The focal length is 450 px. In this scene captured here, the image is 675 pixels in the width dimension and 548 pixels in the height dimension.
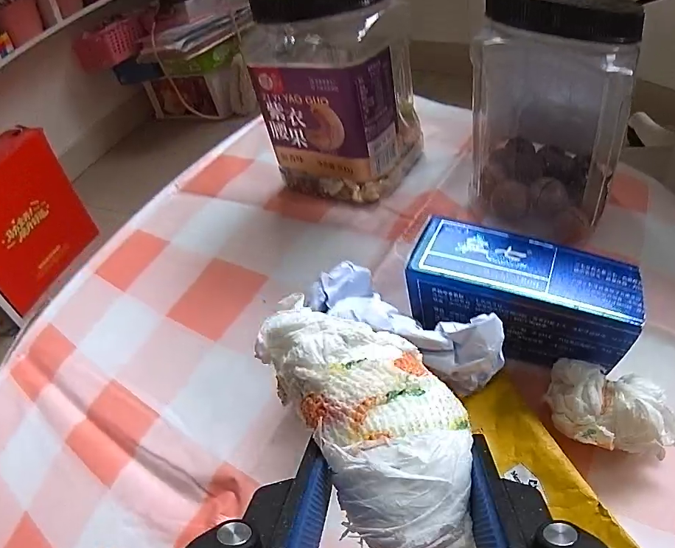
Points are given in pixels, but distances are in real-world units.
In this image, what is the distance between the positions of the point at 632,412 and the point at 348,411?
13.3 centimetres

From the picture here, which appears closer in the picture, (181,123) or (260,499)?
(260,499)

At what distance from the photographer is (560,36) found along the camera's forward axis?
189 mm

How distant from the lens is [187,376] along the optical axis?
0.259 metres

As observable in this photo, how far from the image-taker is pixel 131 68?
1.113 meters

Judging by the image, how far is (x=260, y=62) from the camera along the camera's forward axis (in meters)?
0.275

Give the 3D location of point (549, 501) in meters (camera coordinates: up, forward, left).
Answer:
(-0.096, 0.161, -0.090)

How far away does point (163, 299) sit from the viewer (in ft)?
1.016

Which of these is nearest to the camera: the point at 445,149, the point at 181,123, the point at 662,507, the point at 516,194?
the point at 662,507

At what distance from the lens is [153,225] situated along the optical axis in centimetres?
38.0

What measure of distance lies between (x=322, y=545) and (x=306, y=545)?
116 millimetres

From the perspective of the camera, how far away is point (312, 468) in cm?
9.8

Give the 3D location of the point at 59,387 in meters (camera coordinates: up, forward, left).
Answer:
(-0.072, 0.275, 0.203)

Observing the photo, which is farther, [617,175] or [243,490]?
[617,175]

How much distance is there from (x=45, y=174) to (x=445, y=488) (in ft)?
3.087

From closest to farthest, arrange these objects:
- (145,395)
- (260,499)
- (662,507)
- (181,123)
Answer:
(260,499) < (662,507) < (145,395) < (181,123)

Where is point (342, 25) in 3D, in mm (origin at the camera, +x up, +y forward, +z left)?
(148, 241, 2)

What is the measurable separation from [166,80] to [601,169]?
123.2 centimetres

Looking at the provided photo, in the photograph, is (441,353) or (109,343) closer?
(441,353)

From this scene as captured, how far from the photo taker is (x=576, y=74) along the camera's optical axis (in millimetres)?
197

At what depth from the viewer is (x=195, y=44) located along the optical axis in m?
0.959

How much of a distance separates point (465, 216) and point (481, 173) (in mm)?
32

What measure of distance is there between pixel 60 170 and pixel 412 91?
77.4 centimetres
